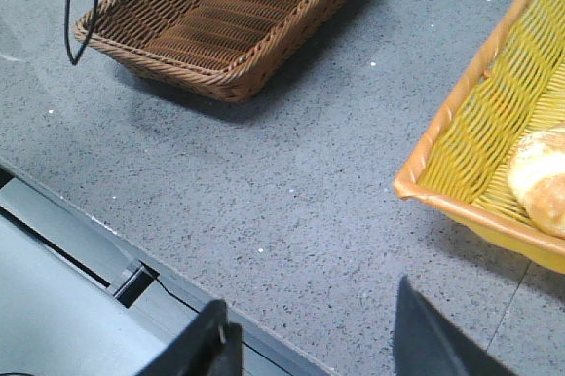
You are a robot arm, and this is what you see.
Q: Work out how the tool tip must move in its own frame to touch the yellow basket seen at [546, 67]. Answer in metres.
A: 0.207m right; 0.031m up; 0.341m forward
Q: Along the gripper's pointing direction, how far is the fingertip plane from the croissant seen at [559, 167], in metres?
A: roughly 0.198m
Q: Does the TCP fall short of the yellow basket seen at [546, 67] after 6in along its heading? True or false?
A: true
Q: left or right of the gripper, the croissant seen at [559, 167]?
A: right
